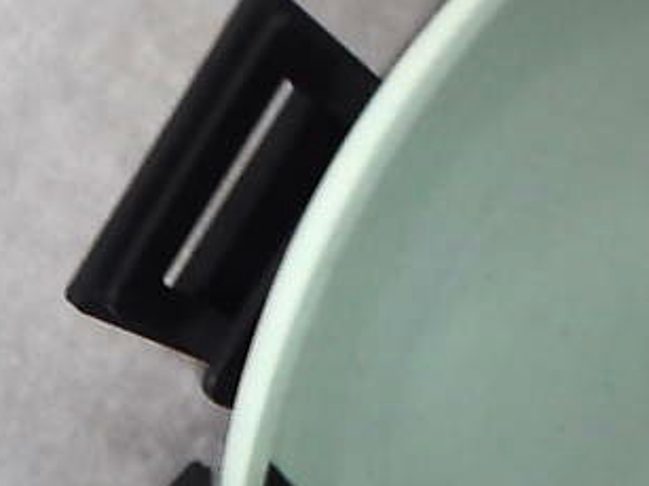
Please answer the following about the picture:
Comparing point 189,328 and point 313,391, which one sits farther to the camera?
point 189,328

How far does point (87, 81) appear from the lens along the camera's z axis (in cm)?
44.5

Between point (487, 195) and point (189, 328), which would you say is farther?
point (189, 328)

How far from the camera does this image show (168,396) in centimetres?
36.1

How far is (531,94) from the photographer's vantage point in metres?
0.13

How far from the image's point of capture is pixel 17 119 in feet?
1.52

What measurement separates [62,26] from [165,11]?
0.227 feet

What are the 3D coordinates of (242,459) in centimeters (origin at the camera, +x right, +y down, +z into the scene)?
(-0.9, 2.3, 10.1)

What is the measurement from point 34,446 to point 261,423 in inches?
12.51

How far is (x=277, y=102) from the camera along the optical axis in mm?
328

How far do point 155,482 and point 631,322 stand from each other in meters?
0.24

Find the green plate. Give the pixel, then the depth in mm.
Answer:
(592, 290), 147 mm

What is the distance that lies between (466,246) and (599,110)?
0.089 ft

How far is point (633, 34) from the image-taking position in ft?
0.45

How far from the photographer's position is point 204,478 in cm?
11.5

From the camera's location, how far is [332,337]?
119 mm

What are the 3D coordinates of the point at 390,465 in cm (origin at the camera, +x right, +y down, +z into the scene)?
(0.9, 3.1, 13.3)

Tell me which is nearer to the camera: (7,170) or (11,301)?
(11,301)
